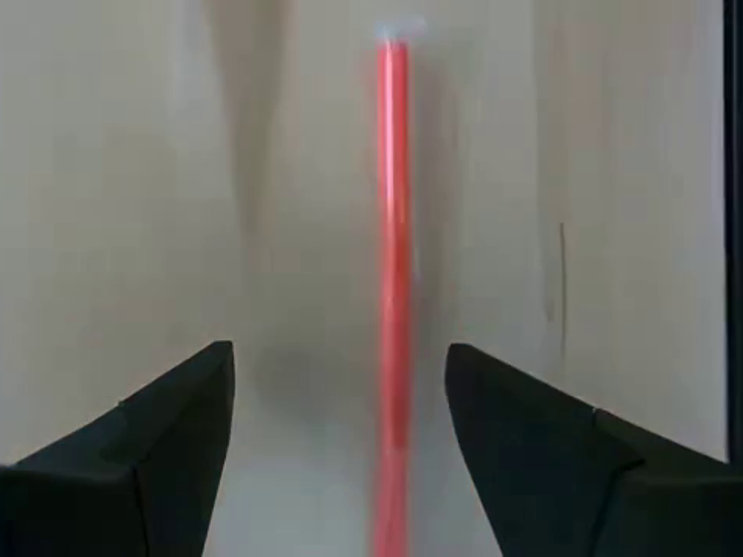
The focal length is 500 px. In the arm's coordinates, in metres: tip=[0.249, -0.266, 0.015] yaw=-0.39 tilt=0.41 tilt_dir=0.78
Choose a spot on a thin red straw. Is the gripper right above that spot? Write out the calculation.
Thin red straw: at (390, 54)
Going straight down, the gripper lands at: (335, 362)
Error right in the image ≈ 0.013 m
Error up in the image ≈ 0.074 m
Image right, in the arm's axes = (cos(yaw), sin(yaw)) = (cos(-0.39), sin(-0.39)) = (0.925, -0.380)
Image up, in the arm's axes = (-sin(yaw), cos(yaw)) = (0.380, 0.925)
Move = error right · image right + error up · image up = 0.013 · (0.925, -0.380) + 0.074 · (0.380, 0.925) = (0.040, 0.064) m
Target = tip + move = (0.249, -0.266) + (0.040, 0.064) = (0.289, -0.202) m
Length of the move = √(0.040² + 0.064²) = 0.075 m
Lined up (within 0.02 m)? 0.075 ≥ 0.02, so no
